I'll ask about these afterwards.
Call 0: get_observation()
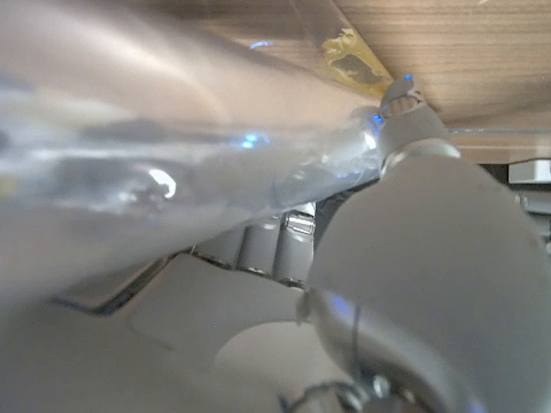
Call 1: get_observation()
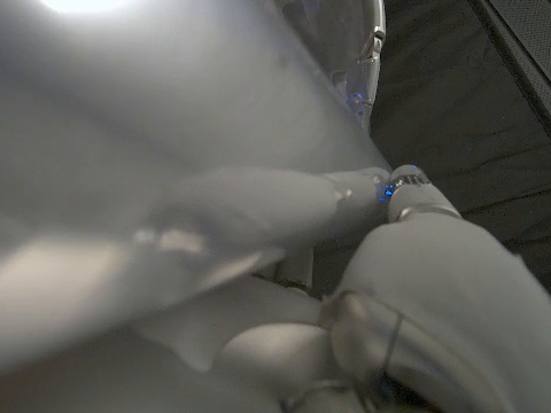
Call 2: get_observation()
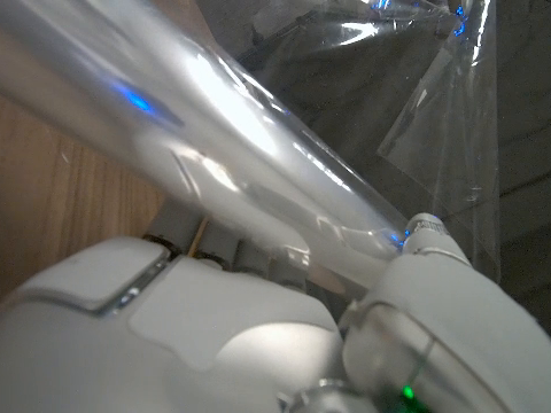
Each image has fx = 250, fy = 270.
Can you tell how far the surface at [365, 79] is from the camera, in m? 0.753
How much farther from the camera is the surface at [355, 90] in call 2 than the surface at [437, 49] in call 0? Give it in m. 0.555
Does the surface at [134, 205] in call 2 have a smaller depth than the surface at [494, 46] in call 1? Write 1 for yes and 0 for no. 1
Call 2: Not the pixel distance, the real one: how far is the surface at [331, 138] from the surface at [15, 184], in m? 0.677
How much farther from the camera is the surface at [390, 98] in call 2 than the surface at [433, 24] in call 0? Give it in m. 0.528
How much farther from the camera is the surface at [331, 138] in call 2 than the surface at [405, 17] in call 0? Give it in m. 0.554
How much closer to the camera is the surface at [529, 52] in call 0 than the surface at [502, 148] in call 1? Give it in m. 0.438
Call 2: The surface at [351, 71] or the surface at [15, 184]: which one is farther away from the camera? surface at [351, 71]
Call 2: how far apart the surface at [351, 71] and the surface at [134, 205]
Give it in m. 0.772
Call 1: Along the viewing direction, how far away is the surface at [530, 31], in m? 1.110
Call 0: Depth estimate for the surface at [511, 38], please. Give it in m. 0.186
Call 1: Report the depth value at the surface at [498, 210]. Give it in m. 0.594
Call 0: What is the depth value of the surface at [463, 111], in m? 0.328
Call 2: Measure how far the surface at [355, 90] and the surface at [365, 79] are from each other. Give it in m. 0.041
